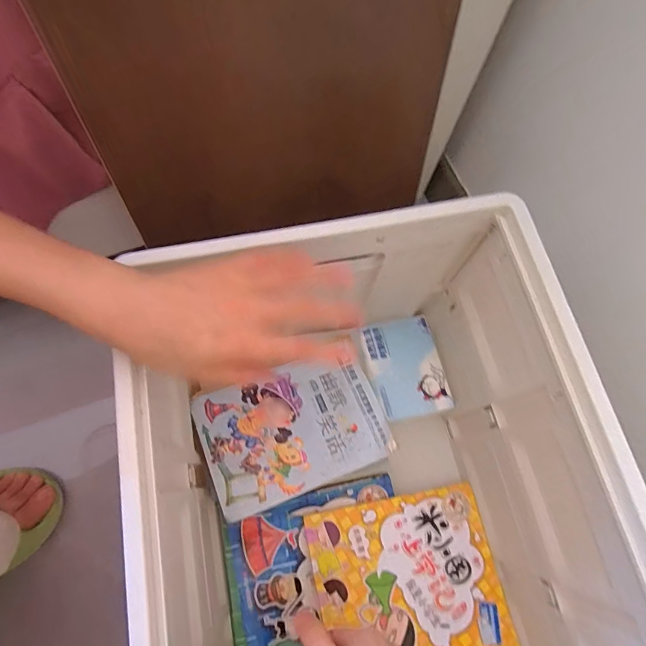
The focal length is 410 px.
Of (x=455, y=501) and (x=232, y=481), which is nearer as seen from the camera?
(x=232, y=481)

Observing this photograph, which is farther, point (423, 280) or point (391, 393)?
point (391, 393)

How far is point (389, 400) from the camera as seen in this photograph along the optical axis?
0.52 meters

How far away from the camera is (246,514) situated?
0.42m

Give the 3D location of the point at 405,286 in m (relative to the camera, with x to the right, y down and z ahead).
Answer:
(0.089, -0.038, 0.464)

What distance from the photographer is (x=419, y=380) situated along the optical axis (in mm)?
528

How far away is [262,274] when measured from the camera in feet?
0.97

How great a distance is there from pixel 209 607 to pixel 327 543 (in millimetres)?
151

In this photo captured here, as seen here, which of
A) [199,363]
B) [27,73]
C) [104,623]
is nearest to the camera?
[199,363]

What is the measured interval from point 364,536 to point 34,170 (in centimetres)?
51.2

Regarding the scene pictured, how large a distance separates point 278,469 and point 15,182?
0.38m

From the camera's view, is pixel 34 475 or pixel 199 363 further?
pixel 34 475

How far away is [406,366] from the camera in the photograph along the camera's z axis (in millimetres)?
533

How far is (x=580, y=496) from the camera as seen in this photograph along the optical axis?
333mm

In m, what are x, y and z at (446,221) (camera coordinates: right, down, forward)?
(0.102, -0.083, 0.360)

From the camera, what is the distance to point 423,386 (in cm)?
52.6

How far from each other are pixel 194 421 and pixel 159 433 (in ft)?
0.39

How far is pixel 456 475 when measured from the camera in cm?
53.3

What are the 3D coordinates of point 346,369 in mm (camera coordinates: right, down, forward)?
(27, 58, 494)

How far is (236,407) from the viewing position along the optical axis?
47.2 centimetres

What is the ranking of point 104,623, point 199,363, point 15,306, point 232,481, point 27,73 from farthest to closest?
point 15,306 > point 104,623 > point 232,481 > point 27,73 > point 199,363

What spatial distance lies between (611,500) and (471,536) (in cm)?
22.7

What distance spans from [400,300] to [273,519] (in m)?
0.30
